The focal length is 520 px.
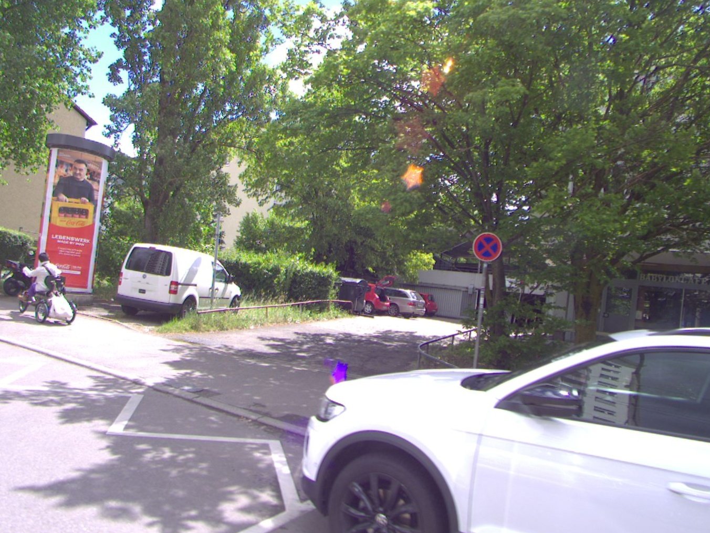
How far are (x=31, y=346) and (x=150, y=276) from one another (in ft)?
15.1

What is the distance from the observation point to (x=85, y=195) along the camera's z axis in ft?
44.2

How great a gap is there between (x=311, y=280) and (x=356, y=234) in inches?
565

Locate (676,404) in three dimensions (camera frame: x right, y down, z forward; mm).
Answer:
(2159, 892, 3451)

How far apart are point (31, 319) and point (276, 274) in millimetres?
9226

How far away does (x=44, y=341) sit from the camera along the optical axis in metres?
8.53

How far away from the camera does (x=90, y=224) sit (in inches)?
534

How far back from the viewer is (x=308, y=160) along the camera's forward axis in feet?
29.5

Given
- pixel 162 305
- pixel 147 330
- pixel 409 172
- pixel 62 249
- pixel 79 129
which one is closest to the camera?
pixel 409 172

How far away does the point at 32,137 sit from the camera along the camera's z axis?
778 inches

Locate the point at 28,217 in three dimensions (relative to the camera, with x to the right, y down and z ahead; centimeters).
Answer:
(-2049, -291, 3265)

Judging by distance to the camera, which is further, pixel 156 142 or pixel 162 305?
pixel 156 142

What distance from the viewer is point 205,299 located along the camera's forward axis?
45.0ft

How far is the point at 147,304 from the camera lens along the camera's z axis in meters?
12.3

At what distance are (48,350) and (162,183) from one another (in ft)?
34.7

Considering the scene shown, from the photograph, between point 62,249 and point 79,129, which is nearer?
point 62,249

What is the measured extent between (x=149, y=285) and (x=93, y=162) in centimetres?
371

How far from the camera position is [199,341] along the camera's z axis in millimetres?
10822

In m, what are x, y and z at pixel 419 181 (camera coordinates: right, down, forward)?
(1.30, -1.65, 10.56)

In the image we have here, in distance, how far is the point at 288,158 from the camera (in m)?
7.61

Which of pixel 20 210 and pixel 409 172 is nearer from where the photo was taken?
pixel 409 172

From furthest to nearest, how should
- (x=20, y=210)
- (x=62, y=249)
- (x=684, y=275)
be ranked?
(x=20, y=210) → (x=684, y=275) → (x=62, y=249)

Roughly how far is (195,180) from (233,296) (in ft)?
12.9
